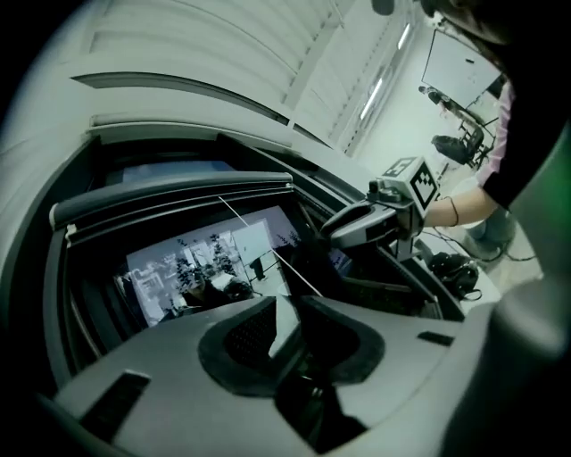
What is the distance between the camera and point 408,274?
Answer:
372 mm
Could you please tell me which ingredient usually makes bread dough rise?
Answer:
Yeast
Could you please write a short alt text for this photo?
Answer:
A fisheye view from a gripper shows a dark, open-framed machine with a glossy screen-like panel, while a person's arm reaches in from the right.
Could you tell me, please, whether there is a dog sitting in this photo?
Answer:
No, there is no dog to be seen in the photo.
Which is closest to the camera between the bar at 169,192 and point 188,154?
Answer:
The bar at 169,192
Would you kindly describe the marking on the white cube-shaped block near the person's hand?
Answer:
It has a black-and-white square pattern that looks like a fiducial marker.
